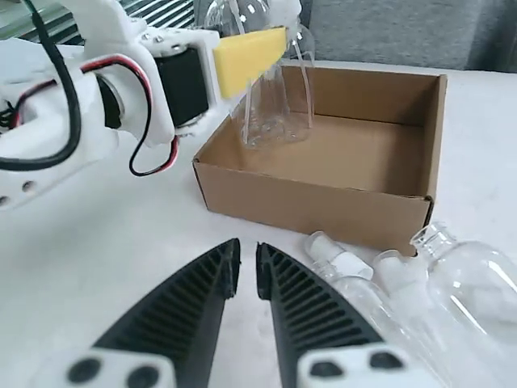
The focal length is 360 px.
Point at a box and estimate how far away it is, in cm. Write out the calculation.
Position in the image: (323, 206)
Edges: (208, 140), (438, 166)
Span in pixels = √((438 − 208)² + (166 − 140)²) = 231 px
True span ≈ 15.2 cm
Distance = focal length × true span / span in pixels = 360 × 15.2 / 231 = 23.7 cm
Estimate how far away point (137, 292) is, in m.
0.23
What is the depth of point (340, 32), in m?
0.42
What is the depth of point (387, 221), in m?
0.22
